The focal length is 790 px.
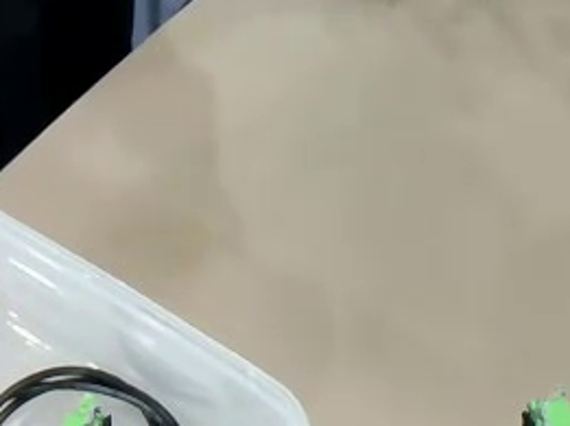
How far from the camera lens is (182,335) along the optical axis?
0.433 metres

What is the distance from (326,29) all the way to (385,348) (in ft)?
1.142

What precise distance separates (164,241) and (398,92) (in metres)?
0.252

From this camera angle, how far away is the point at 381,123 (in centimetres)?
68.3

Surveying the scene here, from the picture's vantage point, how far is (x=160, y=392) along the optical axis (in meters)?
0.511

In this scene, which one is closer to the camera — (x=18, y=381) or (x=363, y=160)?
(x=18, y=381)

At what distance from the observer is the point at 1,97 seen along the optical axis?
33.71 inches

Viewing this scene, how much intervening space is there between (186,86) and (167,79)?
0.022 meters

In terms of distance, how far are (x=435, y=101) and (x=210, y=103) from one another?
0.201 meters

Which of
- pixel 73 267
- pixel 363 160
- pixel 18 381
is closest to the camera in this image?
pixel 73 267

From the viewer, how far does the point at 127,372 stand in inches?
20.47

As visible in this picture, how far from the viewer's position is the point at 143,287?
23.18 inches

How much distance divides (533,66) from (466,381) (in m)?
0.340

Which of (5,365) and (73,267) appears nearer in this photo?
(73,267)

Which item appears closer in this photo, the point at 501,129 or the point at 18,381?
the point at 18,381

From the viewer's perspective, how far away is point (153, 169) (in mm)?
658

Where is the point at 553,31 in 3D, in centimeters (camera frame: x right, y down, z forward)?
(27.1, -18.5, 75.8)

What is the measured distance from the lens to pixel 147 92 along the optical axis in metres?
0.715

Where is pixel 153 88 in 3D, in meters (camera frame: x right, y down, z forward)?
(-0.121, -0.114, 0.718)

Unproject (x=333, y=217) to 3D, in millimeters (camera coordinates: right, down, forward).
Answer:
(38, 3, 623)

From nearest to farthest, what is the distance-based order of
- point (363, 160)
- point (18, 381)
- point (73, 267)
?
point (73, 267) → point (18, 381) → point (363, 160)

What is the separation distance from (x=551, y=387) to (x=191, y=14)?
1.637ft

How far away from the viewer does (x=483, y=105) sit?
27.36 inches
